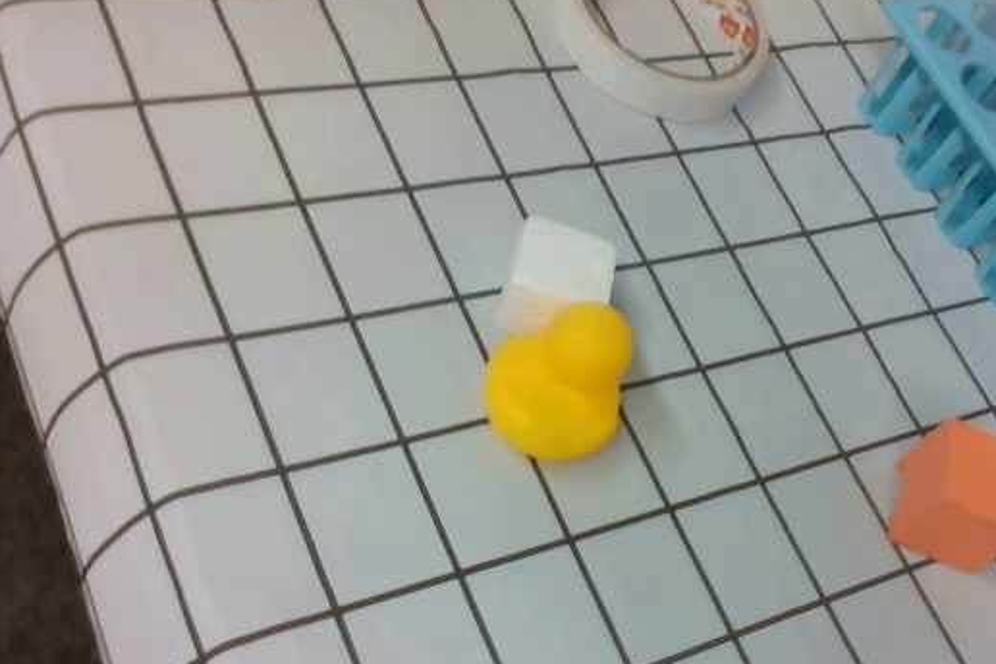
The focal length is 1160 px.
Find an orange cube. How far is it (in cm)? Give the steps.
Pixel: (966, 495)
Edge pixels: (939, 560), (993, 433)
Apparent span = √((993 − 939)² + (560 − 433)²) = 138 px
Actual span ≈ 5.0 cm
Distance = focal length × actual span / apparent span = 1160 × 5.0 / 138 = 42.0 cm
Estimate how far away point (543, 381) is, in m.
0.382
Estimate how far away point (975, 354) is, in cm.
48.6
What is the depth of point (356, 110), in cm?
43.3
